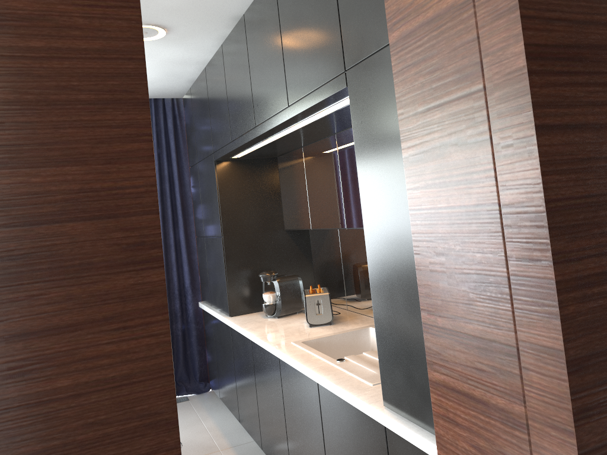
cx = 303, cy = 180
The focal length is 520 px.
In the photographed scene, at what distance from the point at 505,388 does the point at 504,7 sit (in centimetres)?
74

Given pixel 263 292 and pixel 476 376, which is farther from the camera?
pixel 263 292

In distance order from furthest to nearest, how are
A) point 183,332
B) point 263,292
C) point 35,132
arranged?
1. point 183,332
2. point 263,292
3. point 35,132

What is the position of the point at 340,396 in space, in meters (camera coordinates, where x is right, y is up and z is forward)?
(0.14, -0.83, 2.01)

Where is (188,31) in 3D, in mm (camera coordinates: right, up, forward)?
(-664, 867, 3032)

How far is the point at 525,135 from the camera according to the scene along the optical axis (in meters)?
0.95

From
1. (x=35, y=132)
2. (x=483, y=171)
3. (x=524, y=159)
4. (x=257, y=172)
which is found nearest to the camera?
(x=35, y=132)

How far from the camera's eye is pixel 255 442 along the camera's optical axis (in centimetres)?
336

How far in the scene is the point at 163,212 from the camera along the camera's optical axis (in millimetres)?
4505

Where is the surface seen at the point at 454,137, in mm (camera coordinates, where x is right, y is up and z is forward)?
(325, 93, 1124)

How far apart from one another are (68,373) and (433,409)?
3.11 feet

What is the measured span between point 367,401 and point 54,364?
1.45 meters

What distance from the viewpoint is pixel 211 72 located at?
3.61m

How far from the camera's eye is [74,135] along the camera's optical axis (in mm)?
635

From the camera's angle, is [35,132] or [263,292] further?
[263,292]

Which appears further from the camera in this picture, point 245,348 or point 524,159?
point 245,348

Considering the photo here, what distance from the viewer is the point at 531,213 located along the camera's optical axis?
95cm

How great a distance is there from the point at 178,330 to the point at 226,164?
1.66 m

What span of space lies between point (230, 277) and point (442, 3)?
289 cm

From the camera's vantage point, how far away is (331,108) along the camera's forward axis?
2216 millimetres

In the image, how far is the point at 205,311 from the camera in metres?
4.40

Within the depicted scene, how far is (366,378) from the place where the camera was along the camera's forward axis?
2073mm

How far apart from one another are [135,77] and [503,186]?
0.70 meters
